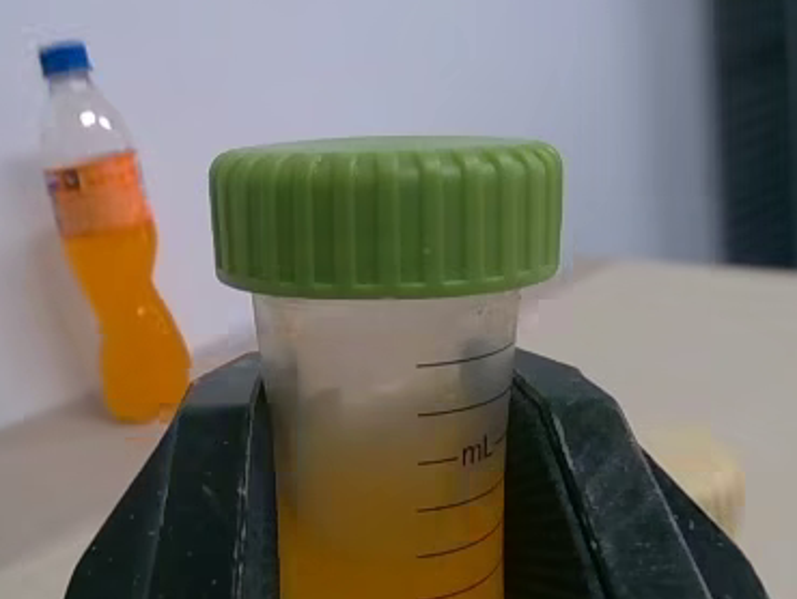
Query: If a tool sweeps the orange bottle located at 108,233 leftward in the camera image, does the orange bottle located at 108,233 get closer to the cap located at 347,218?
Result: no
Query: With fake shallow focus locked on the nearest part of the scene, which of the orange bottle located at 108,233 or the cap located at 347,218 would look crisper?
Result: the cap
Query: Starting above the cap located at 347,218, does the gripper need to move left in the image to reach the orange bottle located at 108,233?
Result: yes
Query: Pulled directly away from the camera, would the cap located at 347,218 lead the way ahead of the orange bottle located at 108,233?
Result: no
